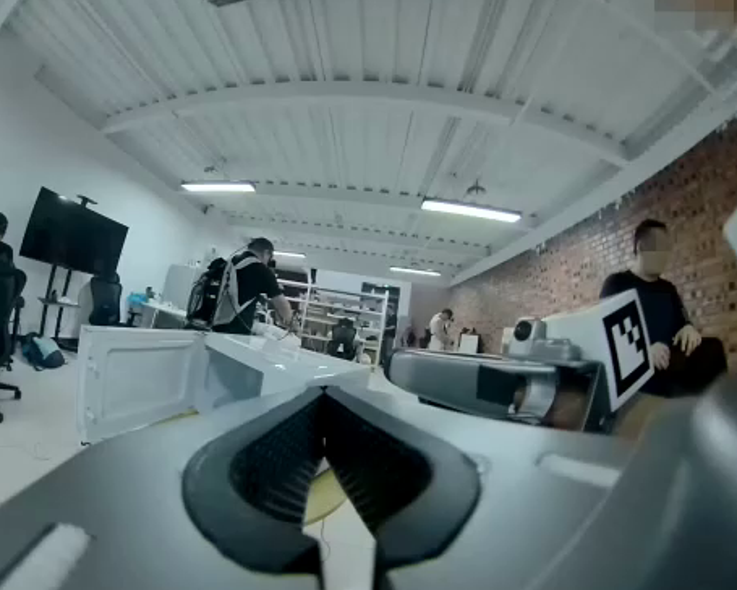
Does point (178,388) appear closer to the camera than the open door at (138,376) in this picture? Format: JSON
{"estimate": false}

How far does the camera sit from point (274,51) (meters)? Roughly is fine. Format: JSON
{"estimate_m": 1.28}

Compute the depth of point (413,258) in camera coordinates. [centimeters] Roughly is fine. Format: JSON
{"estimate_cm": 539}

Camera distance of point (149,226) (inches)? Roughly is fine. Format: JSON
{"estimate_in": 111}

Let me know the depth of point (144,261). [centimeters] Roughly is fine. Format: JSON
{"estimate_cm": 286}

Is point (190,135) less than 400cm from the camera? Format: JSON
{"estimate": true}

